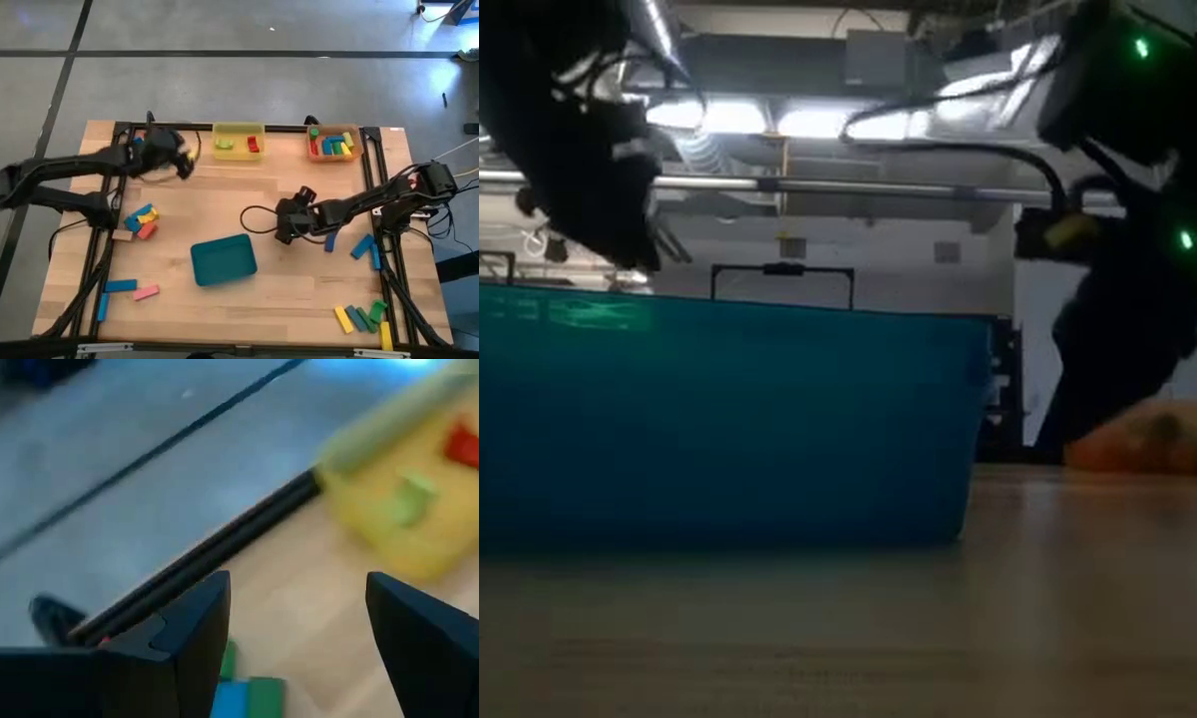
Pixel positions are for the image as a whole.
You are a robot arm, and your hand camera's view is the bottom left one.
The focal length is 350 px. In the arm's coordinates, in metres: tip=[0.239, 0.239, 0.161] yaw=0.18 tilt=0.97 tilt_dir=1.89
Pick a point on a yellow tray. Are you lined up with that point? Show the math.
Yellow tray: at (426, 494)
Where the gripper would land if lowered straight down: (320, 689)
Gap right in the image ≈ 0.100 m
Gap up in the image ≈ 0.138 m
Image right, in the arm's axes = (cos(yaw), sin(yaw)) = (cos(0.18), sin(0.18)) = (0.984, 0.179)
Image up, in the arm's axes = (-sin(yaw), cos(yaw)) = (-0.179, 0.984)
Move = gap right × image right + gap up × image up = 0.100 × (0.984, 0.179) + 0.138 × (-0.179, 0.984) = (0.074, 0.154) m
Goal = tip + move = (0.239, 0.239) + (0.074, 0.154) = (0.313, 0.393) m
Distance to move = √(0.074² + 0.154²) = 0.171 m
Lined up (within 0.02 m)? 0.171 ≥ 0.02, so no
